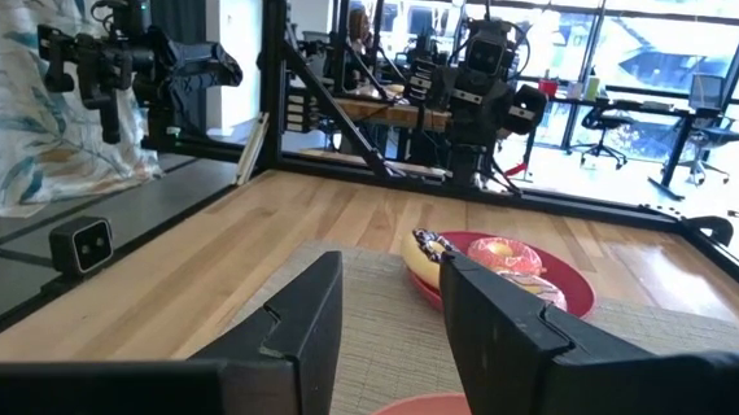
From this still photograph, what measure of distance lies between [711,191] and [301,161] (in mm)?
3908

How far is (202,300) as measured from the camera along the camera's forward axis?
0.398 meters

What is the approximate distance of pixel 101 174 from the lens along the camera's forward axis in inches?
98.08

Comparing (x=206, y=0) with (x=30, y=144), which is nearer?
(x=30, y=144)

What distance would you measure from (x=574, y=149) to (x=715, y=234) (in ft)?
10.718

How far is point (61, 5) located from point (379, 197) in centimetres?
237.1

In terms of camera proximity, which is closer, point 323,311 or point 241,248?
point 323,311

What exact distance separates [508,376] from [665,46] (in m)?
4.352

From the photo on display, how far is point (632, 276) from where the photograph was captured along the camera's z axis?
1.763 feet

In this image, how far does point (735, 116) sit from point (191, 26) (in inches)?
177.91

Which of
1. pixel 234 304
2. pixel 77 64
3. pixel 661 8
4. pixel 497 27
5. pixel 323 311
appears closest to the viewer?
pixel 323 311

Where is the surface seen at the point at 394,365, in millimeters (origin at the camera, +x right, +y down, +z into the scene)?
(20, 128, 344)

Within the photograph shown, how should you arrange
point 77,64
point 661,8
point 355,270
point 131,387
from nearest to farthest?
point 131,387 < point 355,270 < point 77,64 < point 661,8

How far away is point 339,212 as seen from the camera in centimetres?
64.1

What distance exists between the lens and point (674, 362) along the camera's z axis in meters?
0.039

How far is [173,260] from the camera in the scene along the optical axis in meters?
0.460

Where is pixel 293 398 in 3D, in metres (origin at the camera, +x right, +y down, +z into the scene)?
(-0.010, 0.026, 0.056)

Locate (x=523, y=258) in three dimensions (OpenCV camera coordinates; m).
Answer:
(0.174, 0.058, 0.481)

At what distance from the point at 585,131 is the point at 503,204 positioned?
132.57 inches

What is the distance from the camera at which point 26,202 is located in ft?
6.958

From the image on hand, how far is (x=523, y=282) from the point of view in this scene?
43.0 cm

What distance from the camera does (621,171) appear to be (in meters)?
3.596

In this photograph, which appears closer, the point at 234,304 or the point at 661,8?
the point at 234,304
